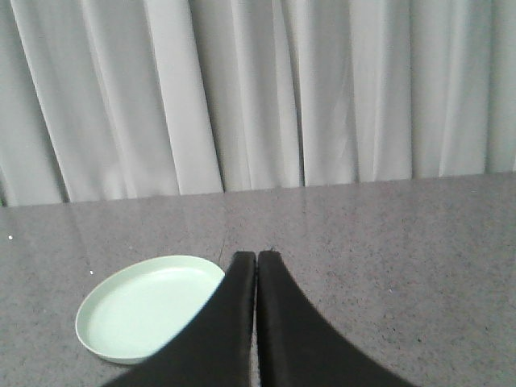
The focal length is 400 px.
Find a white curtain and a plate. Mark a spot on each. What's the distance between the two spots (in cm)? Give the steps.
White curtain: at (258, 89), depth ≈ 77.2 cm
Plate: at (141, 310), depth ≈ 49.0 cm
Difference across the image ≈ 36.7 cm
Depth difference = 77.2 − 49.0 = 28.2 cm
Distance = √(difference across the image² + depth difference²) = √(36.7² + 28.2²) = 46.3 cm
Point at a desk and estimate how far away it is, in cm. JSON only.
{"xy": [403, 266], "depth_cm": 52.4}
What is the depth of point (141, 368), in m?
0.062
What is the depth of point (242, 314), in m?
0.081
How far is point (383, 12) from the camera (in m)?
0.678
